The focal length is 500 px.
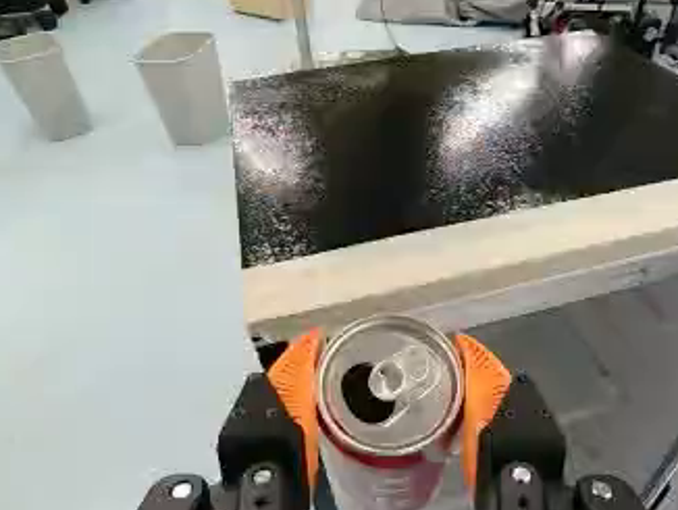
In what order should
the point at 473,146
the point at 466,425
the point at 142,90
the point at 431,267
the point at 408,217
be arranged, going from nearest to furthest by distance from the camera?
the point at 466,425 → the point at 431,267 → the point at 408,217 → the point at 473,146 → the point at 142,90

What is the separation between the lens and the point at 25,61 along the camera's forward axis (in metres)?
2.21

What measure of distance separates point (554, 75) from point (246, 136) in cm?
33.3

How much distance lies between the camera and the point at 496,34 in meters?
2.98

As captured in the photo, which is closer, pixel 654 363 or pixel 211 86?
pixel 654 363

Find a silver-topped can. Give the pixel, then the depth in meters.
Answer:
(389, 413), 0.176 meters

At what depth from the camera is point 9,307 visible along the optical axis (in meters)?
1.60

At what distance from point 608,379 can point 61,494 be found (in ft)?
3.63

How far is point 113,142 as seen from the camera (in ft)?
7.86

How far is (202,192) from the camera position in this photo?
1.98 metres

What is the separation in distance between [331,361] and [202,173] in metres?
2.02

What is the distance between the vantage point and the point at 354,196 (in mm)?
393

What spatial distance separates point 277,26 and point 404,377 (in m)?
3.77

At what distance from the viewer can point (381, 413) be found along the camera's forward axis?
177 millimetres

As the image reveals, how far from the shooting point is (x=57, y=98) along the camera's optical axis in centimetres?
234.1

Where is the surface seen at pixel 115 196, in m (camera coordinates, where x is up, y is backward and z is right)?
(0.219, -2.023, -0.844)

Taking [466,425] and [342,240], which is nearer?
[466,425]

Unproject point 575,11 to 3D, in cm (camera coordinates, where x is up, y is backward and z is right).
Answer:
(107.0, -211.1, 103.9)
